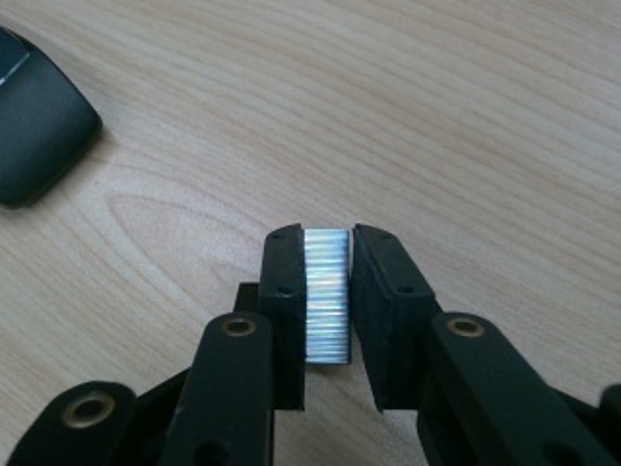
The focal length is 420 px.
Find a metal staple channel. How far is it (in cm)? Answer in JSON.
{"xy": [325, 241], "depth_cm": 9.9}
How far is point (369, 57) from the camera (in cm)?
14.8
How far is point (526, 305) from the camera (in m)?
0.117
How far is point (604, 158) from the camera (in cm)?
13.4
